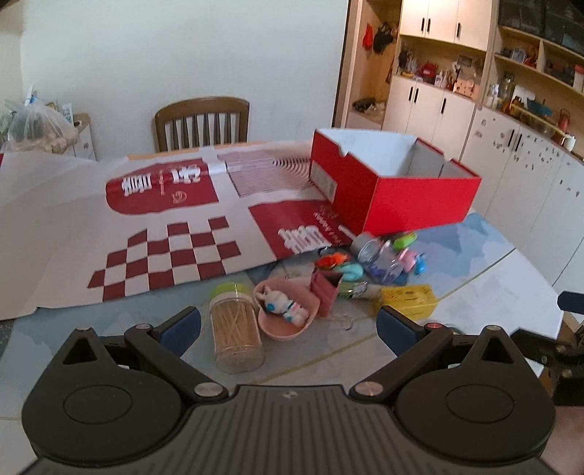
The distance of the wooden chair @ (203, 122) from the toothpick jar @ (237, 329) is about 121.6 centimeters.
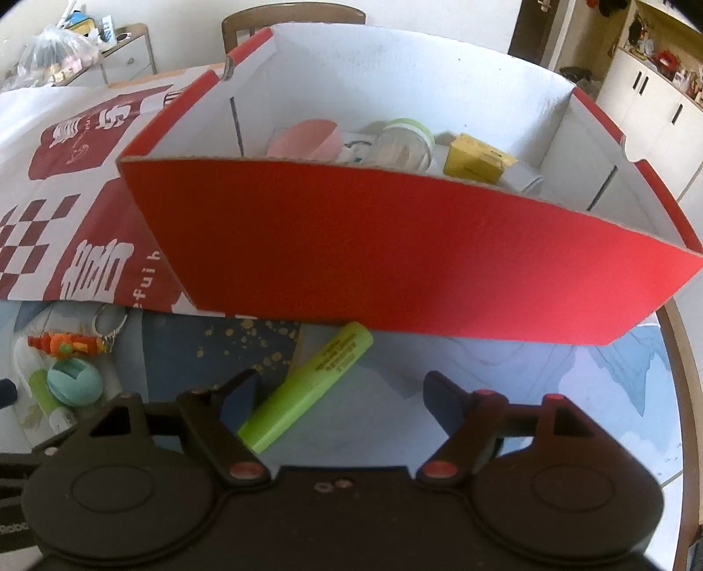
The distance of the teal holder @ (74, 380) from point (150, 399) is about 4.7 centimeters.
